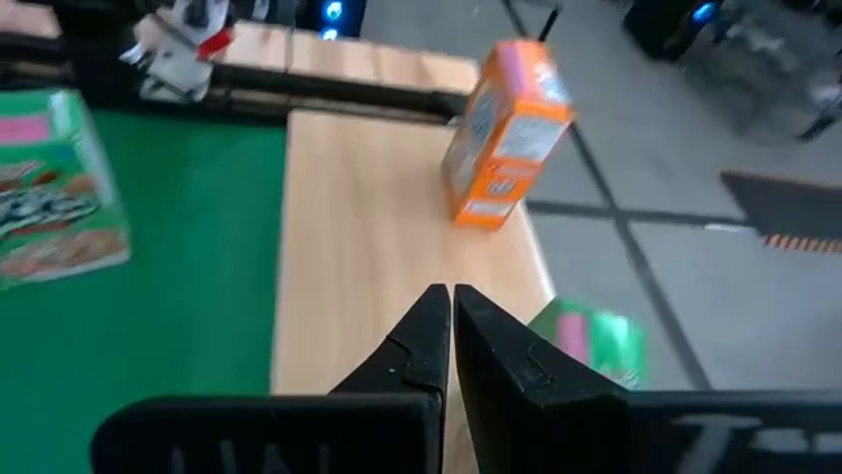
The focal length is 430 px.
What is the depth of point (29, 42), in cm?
38.4
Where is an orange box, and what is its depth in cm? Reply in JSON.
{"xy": [519, 112], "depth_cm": 25.8}
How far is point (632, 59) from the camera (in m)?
2.702
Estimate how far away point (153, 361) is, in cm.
27.3
